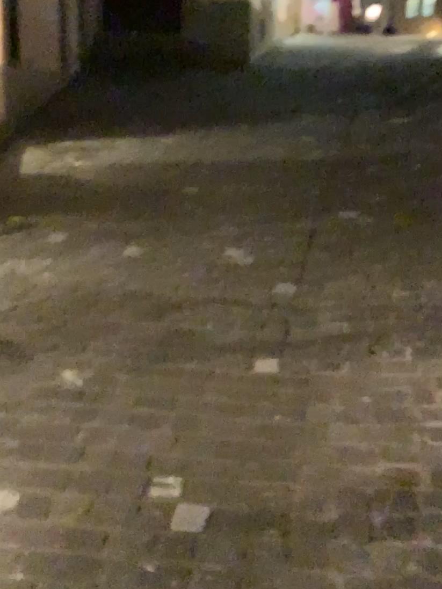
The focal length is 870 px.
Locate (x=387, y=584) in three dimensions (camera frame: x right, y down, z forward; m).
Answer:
(0.37, 0.64, 1.94)

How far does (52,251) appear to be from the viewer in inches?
160

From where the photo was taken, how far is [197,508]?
2247mm

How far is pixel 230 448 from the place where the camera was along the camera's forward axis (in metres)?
2.51

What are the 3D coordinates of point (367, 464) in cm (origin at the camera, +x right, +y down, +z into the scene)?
(40, 46, 239)

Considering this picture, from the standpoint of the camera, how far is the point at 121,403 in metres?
2.74

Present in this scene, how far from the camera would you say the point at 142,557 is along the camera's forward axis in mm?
2074

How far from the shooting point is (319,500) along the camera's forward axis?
2259 millimetres

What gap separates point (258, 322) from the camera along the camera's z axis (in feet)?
10.9

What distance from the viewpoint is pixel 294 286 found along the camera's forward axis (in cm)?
365

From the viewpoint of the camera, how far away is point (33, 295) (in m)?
3.55
